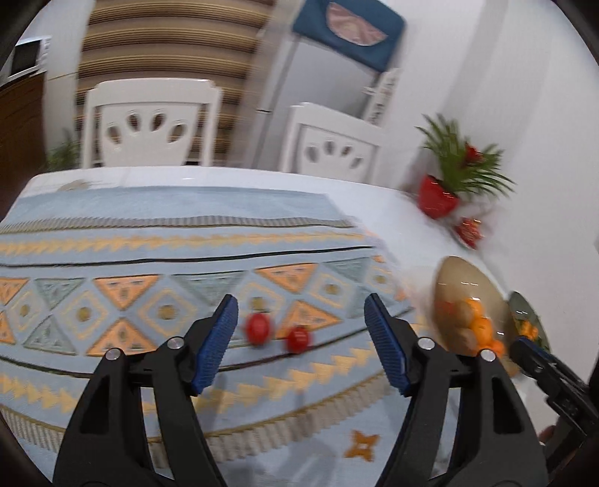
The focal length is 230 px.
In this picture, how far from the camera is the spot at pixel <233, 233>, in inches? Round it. 12 inches
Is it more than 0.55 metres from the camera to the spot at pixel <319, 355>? no
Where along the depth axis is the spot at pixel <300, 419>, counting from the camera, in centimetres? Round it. 17 centimetres
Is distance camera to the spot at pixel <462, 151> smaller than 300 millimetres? no
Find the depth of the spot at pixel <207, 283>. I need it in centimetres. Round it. 24 centimetres
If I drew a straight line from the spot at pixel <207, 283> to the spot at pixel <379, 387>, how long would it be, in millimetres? 228 millimetres
